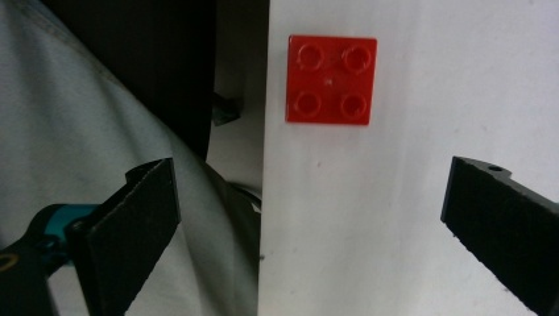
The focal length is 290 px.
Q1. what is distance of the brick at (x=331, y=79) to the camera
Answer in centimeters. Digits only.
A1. 10.1

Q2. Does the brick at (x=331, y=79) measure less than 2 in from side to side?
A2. Yes

